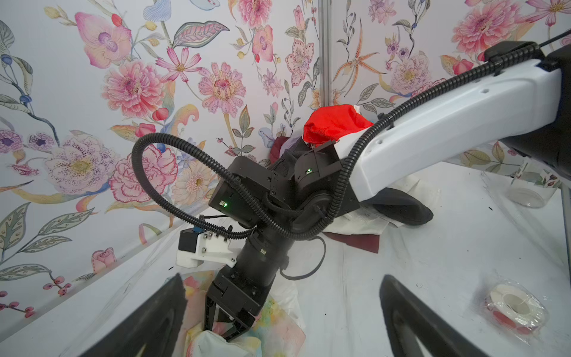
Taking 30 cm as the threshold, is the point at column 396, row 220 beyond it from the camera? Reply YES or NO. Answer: YES
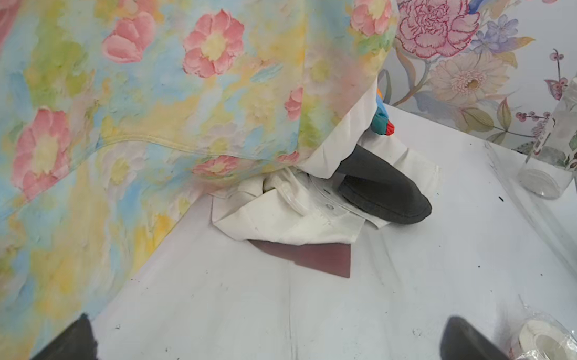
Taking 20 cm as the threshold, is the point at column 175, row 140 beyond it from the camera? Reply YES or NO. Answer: YES
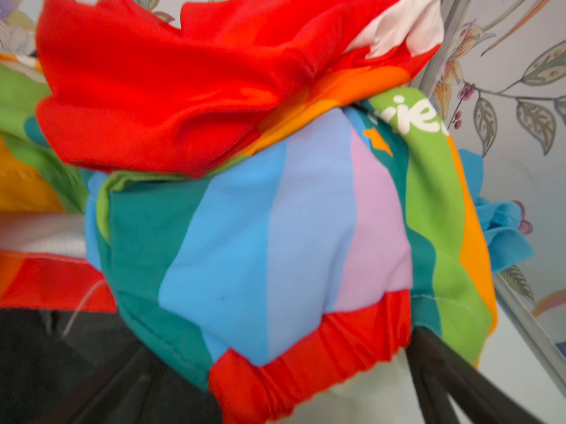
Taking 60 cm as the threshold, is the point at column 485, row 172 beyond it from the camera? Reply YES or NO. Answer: NO
